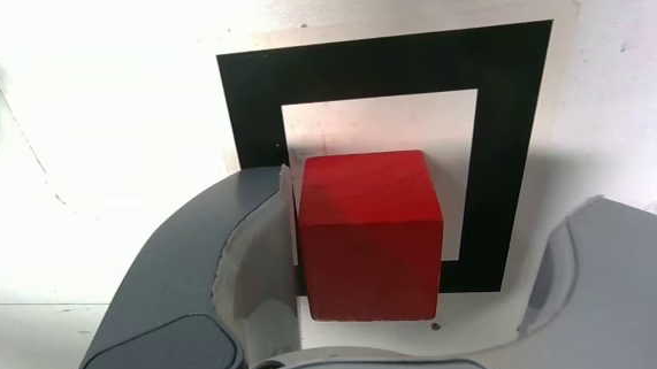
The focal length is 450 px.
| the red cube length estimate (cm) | 5 |
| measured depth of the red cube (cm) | 12 |
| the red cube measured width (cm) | 4 |
